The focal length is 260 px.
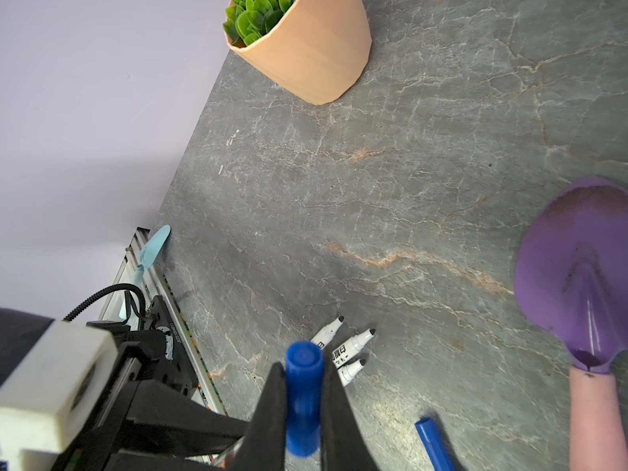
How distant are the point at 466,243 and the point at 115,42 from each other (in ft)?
2.01

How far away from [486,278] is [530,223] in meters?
0.05

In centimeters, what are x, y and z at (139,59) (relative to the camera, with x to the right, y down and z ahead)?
(-32.7, -30.9, 46.8)

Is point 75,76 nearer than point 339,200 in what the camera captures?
No

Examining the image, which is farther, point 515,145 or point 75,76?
point 75,76

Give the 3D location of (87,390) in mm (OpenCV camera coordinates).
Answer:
(-85, 54, 96)

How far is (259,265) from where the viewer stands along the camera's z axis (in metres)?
0.35

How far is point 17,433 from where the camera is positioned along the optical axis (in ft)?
0.27

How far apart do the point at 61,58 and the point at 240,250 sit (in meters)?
0.43

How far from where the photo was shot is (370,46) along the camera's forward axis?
30.3 cm

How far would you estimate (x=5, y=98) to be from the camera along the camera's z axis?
391mm

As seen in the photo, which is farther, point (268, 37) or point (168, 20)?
point (168, 20)

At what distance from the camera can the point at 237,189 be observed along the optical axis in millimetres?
414

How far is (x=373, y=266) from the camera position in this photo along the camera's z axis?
0.26 meters

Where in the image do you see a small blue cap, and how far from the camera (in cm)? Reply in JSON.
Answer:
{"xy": [303, 407], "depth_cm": 8.3}

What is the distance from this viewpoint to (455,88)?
245 millimetres

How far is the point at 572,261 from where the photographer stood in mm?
165

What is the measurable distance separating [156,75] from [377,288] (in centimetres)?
55.6
